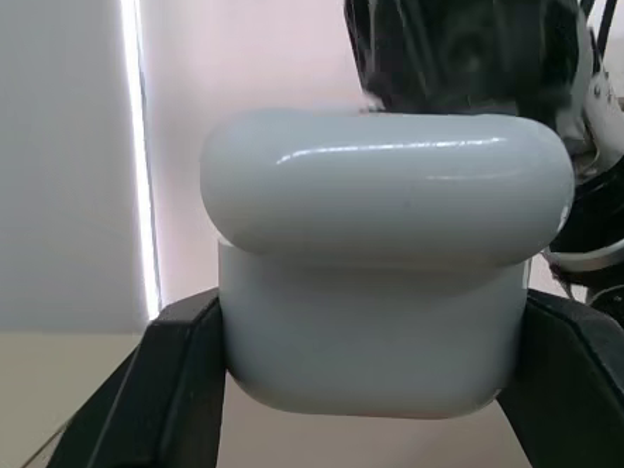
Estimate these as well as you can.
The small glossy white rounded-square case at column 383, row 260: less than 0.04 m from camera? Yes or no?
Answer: No.
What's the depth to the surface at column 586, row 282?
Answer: 0.320 m.
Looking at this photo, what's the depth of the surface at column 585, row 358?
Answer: 0.071 m.
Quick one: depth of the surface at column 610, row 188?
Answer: 0.288 m.
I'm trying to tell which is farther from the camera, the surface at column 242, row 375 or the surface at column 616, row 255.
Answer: The surface at column 616, row 255.
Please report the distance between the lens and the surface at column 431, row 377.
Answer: 0.086 m.
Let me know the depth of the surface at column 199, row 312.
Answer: 0.089 m.
